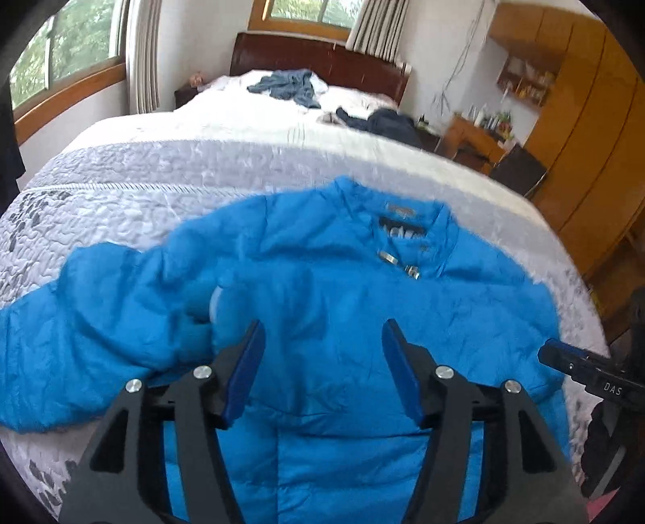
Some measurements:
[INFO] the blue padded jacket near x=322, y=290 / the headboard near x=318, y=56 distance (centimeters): 258.7
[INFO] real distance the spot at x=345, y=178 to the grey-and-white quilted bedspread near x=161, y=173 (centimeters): 26.8
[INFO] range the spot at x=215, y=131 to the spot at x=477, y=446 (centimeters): 60.2
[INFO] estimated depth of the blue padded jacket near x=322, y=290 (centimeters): 21.7
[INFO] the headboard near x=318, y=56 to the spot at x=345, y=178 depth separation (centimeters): 146.0
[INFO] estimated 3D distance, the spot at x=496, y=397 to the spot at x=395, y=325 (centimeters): 5.8
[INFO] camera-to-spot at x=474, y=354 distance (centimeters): 20.6
